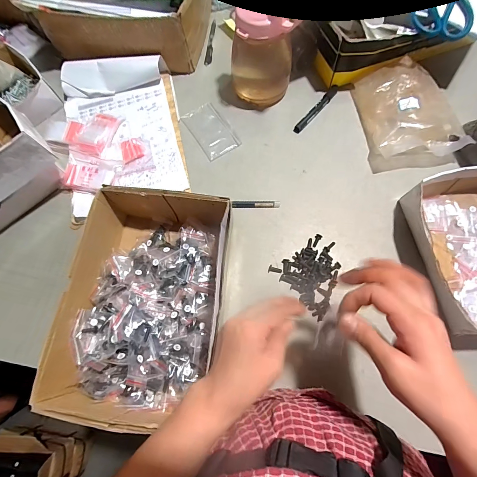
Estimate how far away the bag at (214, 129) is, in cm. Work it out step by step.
Edges: (194, 110), (225, 153)
True size parallel to the image plane ≈ 10.9 cm
Size in the image = √((225 − 194)² + (153 − 110)²) = 53 px
Focal length ≈ 280 px
Depth = focal length × true size / size in the image = 280 × 10.9 / 53 = 57.6 cm
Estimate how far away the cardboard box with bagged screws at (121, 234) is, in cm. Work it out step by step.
Edges: (168, 190), (107, 431)
True size parallel to the image plane ≈ 35.9 cm
Size in the image = √((168 − 107)² + (431 − 190)²) = 249 px
Depth = focal length × true size / size in the image = 280 × 35.9 / 249 = 40.4 cm
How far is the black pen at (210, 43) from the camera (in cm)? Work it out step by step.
Edges: (215, 20), (206, 66)
True size parallel to the image plane ≈ 10.8 cm
Size in the image = √((215 − 206)² + (66 − 20)²) = 47 px
Depth = focal length × true size / size in the image = 280 × 10.8 / 47 = 64.3 cm
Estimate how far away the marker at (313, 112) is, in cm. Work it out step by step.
Edges: (337, 86), (295, 132)
True size parallel to the image plane ≈ 12.8 cm
Size in the image = √((337 − 295)² + (132 − 86)²) = 62 px
Depth = focal length × true size / size in the image = 280 × 12.8 / 62 = 57.8 cm
